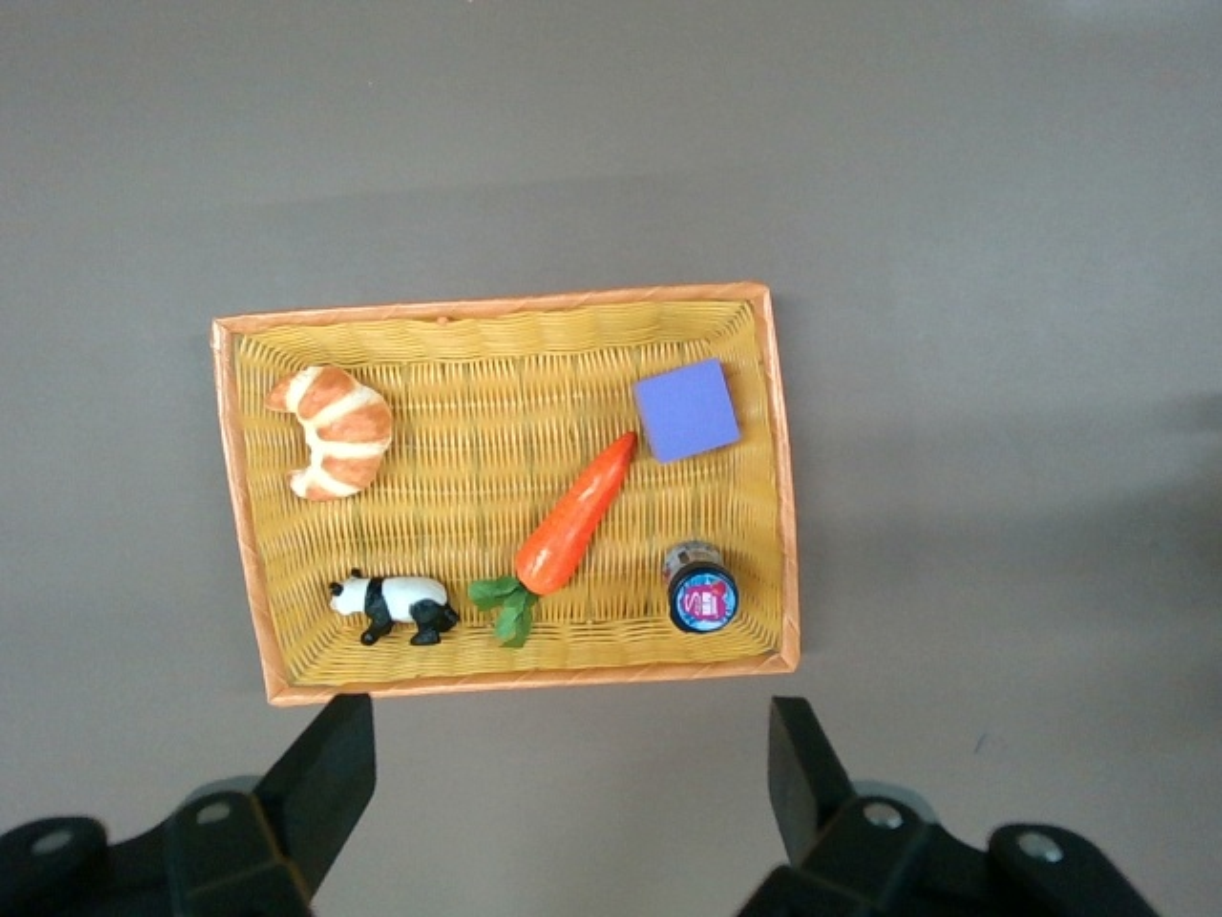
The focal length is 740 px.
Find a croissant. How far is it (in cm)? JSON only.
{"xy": [340, 411], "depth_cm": 53.1}
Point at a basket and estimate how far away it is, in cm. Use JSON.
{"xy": [506, 392], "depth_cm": 58.1}
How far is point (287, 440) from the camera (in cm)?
56.1
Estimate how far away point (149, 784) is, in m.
0.61
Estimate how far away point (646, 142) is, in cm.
56.8
